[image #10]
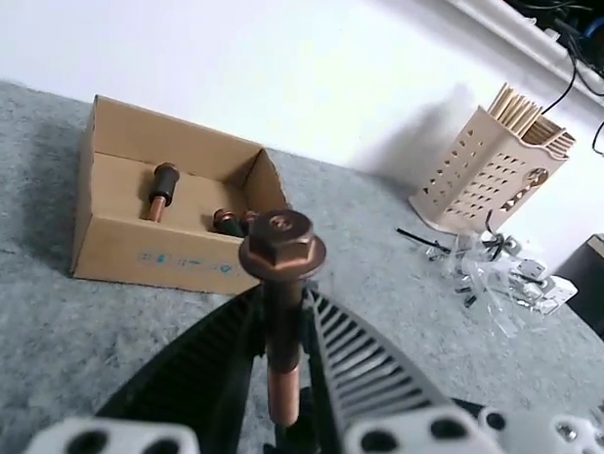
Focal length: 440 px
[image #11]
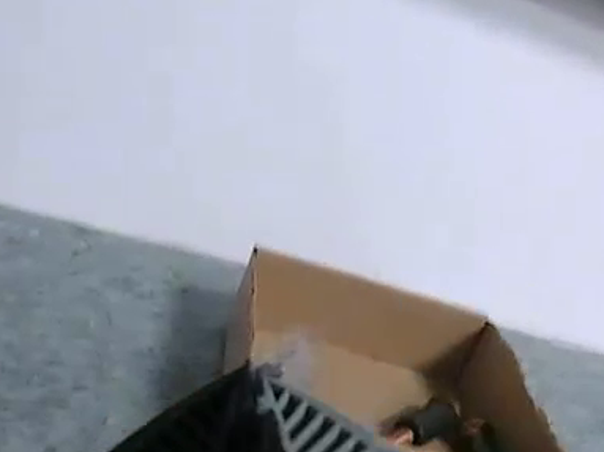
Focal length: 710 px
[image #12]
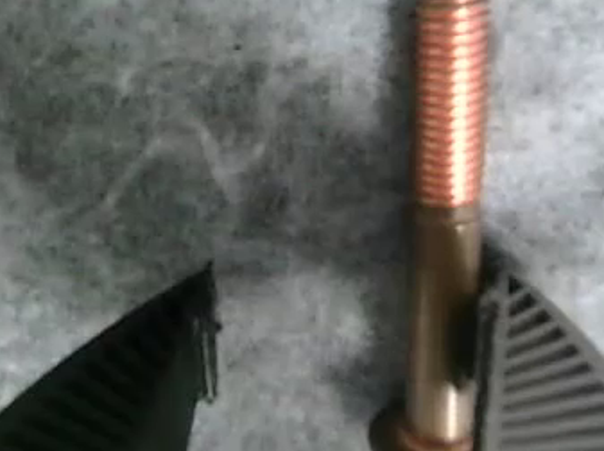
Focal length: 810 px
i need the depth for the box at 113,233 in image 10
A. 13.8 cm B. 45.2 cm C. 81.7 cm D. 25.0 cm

D.

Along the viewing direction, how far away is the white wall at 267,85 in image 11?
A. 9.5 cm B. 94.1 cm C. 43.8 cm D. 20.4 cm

C.

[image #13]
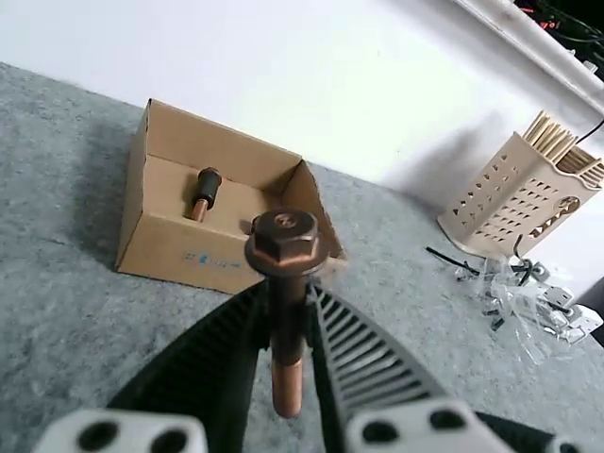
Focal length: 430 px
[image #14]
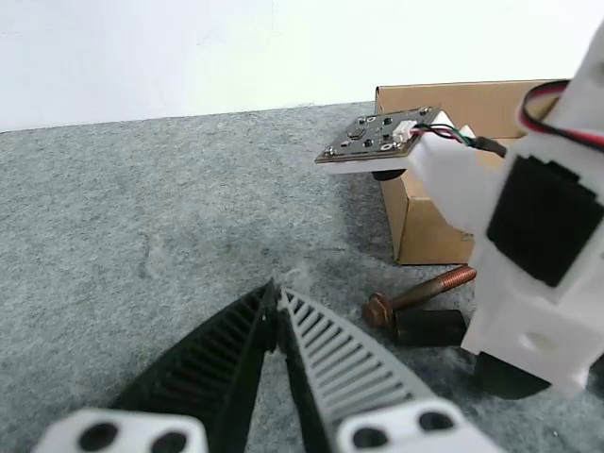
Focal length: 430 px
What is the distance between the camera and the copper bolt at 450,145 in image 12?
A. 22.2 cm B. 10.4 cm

B.

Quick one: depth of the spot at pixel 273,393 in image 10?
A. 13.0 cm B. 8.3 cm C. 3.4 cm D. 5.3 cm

A.

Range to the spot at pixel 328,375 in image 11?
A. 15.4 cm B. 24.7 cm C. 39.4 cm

C.

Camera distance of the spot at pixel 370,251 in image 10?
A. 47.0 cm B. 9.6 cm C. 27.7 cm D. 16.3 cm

A.

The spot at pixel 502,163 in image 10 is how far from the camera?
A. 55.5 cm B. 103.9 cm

A.

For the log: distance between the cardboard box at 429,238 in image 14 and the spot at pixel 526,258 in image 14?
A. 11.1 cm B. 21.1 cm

A.

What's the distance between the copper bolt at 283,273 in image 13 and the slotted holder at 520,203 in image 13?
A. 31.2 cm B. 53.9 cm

B.

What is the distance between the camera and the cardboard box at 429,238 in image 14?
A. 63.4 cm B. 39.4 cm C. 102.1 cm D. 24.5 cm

D.

